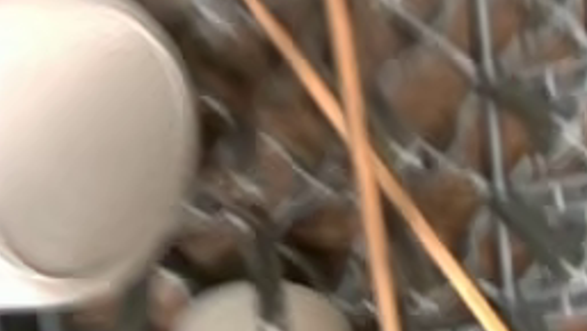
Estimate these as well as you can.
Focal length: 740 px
- Estimate how far the spot at x=291, y=183 lies from the spot at x=215, y=112 in the physical scene. Report lengths in centimetres. Leave out the unit.
= 4.6
- what depth is the spot at x=291, y=183 at
Report lengths in centimetres. Leave out the unit.
= 33.0
- If I'm looking through this camera, how far away is the spot at x=291, y=138? Report lengths in centimetres. Leave out the unit.
= 32.3
- What's the depth of the spot at x=76, y=46 in this frame? Report lengths in centimetres. Leave out the unit.
= 21.1
